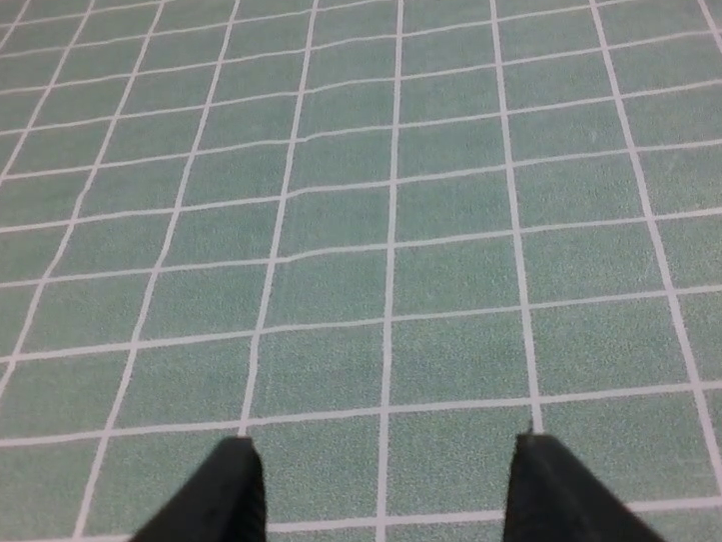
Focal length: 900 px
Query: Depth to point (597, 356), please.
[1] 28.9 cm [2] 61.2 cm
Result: 1
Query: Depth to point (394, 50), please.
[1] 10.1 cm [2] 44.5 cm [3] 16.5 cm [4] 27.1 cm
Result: 2
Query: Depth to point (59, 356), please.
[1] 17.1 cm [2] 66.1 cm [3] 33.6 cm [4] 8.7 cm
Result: 3
